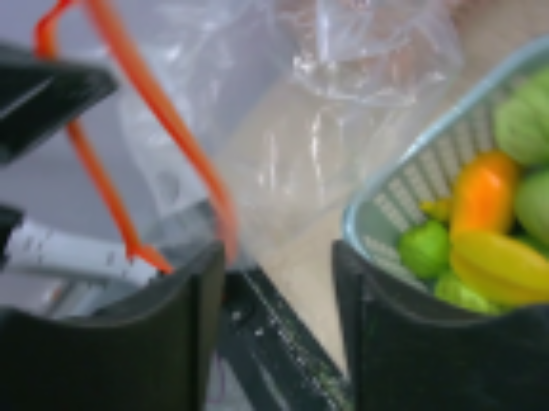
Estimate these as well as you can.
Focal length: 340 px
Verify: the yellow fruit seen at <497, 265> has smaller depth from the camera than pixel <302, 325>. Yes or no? Yes.
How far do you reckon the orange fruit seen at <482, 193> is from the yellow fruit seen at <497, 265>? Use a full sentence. The 3D distance between the orange fruit seen at <482, 193> and the yellow fruit seen at <497, 265> comes to 90 millimetres.
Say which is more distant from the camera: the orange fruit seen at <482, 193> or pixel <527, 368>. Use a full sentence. Checking the orange fruit seen at <482, 193> against pixel <527, 368>, the farther from the camera turns out to be the orange fruit seen at <482, 193>.
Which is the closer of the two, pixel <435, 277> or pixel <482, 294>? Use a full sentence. In the depth comparison of pixel <435, 277> and pixel <482, 294>, the closer one is pixel <482, 294>.
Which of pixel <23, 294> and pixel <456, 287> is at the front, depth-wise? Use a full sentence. Checking pixel <23, 294> against pixel <456, 287>, the one with less depth is pixel <456, 287>.
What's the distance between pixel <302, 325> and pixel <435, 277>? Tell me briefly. Pixel <302, 325> and pixel <435, 277> are 216 millimetres apart.
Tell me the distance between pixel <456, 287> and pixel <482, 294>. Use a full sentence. A string stretched from pixel <456, 287> to pixel <482, 294> would measure 26 millimetres.
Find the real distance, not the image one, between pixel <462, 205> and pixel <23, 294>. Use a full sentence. Measured point to point, pixel <462, 205> and pixel <23, 294> are 1139 millimetres apart.
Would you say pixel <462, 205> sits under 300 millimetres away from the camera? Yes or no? No.
